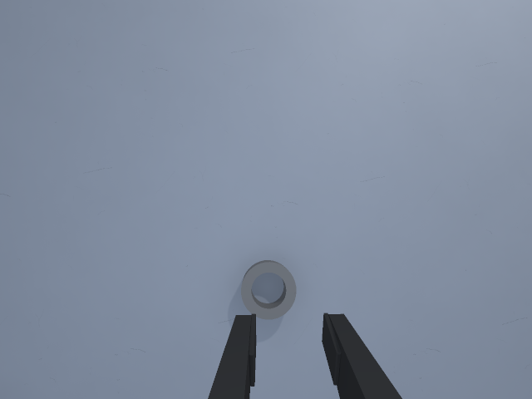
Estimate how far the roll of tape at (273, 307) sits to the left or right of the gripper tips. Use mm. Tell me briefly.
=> Something like 1 mm to the left.
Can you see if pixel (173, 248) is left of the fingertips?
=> yes
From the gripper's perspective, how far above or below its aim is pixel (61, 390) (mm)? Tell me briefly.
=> Go 158 mm down.
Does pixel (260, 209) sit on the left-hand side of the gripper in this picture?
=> yes
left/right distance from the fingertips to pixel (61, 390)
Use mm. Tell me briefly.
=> Probably 193 mm to the left.
